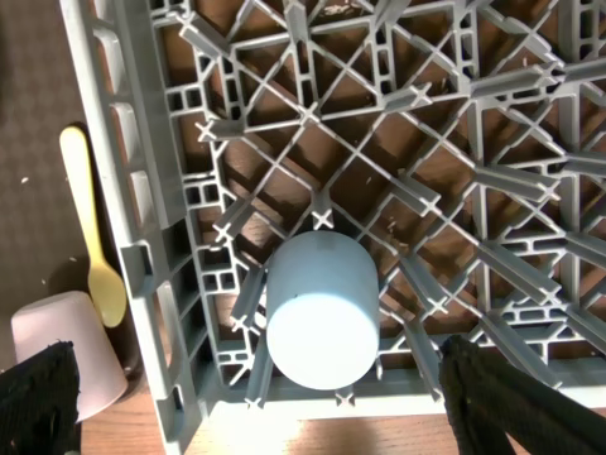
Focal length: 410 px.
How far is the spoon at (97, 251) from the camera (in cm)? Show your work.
Physical size ≈ 16.1 cm
Edge pixels: (65, 129), (117, 326)
Apparent size = √((117 - 65)² + (326 - 129)²) = 204 px
Depth = focal length × physical size / apparent size = 410 × 16.1 / 204 = 32.4 cm
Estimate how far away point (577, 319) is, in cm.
26.6
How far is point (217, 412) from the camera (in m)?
0.320
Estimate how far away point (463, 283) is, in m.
0.275
